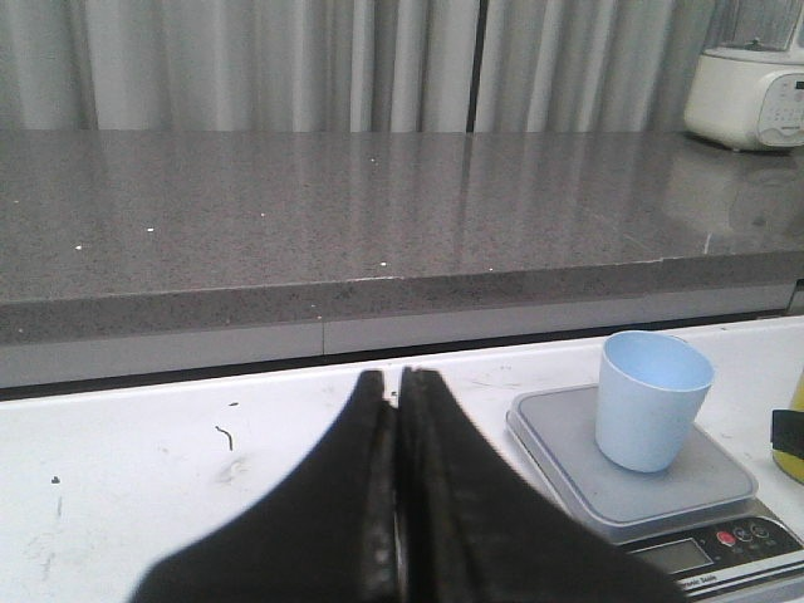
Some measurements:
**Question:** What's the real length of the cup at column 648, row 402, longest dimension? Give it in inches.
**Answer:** 4.0in

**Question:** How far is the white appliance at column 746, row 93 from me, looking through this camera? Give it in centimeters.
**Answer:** 114.7cm

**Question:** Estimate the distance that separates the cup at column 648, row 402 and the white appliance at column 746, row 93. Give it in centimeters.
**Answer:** 96.2cm

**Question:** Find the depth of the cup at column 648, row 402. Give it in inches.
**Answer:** 16.5in

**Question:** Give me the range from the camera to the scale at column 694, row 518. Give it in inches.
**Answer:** 16.9in

